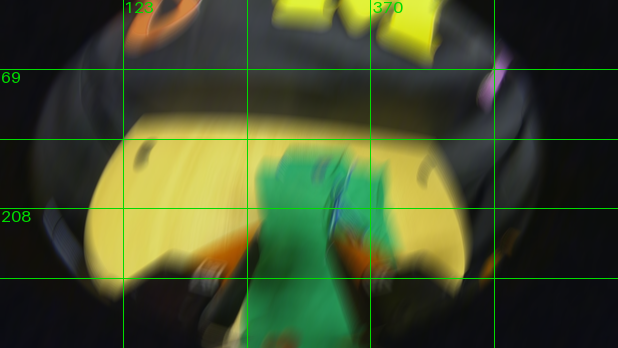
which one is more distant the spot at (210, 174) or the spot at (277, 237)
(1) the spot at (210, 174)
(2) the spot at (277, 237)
(1) the spot at (210, 174)
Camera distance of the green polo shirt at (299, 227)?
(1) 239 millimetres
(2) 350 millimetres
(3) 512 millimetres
(1) 239 millimetres
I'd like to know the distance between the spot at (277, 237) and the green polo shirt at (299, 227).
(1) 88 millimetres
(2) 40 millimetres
(2) 40 millimetres
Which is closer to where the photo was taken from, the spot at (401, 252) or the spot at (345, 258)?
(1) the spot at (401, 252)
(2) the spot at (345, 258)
(2) the spot at (345, 258)
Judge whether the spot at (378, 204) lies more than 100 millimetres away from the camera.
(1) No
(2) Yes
(2) Yes
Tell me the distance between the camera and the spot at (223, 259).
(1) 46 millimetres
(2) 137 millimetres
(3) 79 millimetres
(3) 79 millimetres
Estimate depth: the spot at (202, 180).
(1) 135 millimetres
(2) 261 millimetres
(2) 261 millimetres
